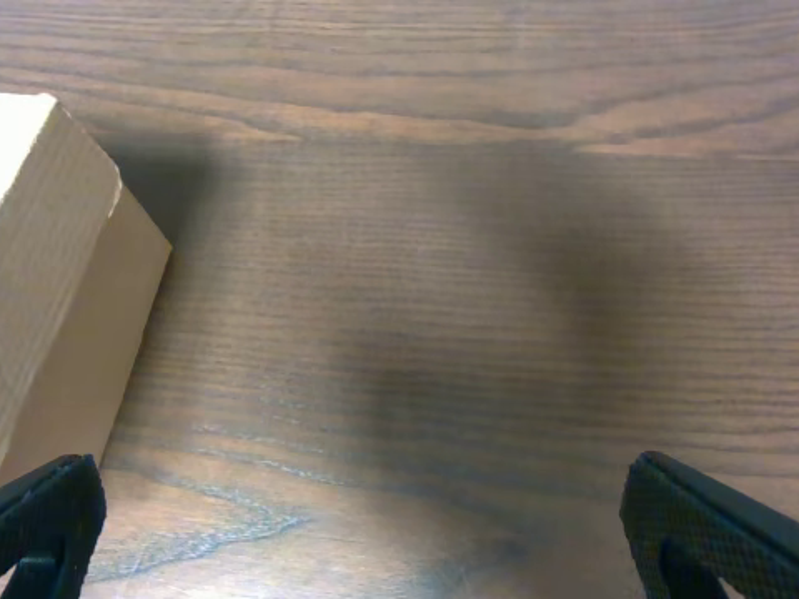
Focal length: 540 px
The box at <0, 247>: lateral and vertical shift needed to align the TCP? Tell me briefly.
Answer: Shift 0.101m to the left and 0.022m up.
fingertips to the box at <0, 247>, forward component along the gripper's pointing direction only? Tell me briefly.
Answer: Approximately 0.069m.
